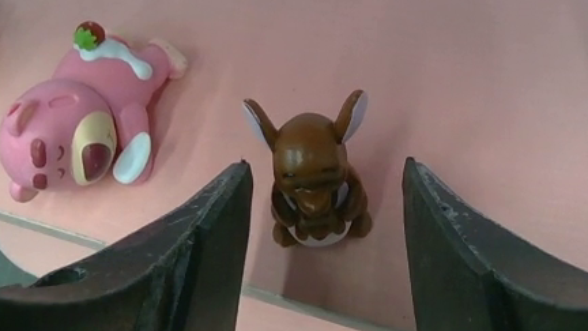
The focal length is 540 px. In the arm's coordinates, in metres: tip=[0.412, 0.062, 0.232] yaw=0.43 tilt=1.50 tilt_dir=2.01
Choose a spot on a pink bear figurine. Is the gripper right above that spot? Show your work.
Pink bear figurine: at (79, 125)
Spot straight below the gripper: (328, 175)
Gap right in the picture ≈ -0.072 m
Gap up in the picture ≈ 0.013 m
Picture right, in the arm's axes = (cos(yaw), sin(yaw)) = (cos(0.43), sin(0.43)) = (0.909, 0.417)
Picture up, in the arm's axes = (-sin(yaw), cos(yaw)) = (-0.417, 0.909)
Move = gap right × picture right + gap up × picture up = -0.072 × (0.909, 0.417) + 0.013 × (-0.417, 0.909) = (-0.071, -0.018) m
New position = tip + move = (0.412, 0.062) + (-0.071, -0.018) = (0.341, 0.044) m
Length of the move = √((-0.071)² + (-0.018)²) = 0.073 m
Lined up (within 0.02 m)? 0.073 ≥ 0.02, so no
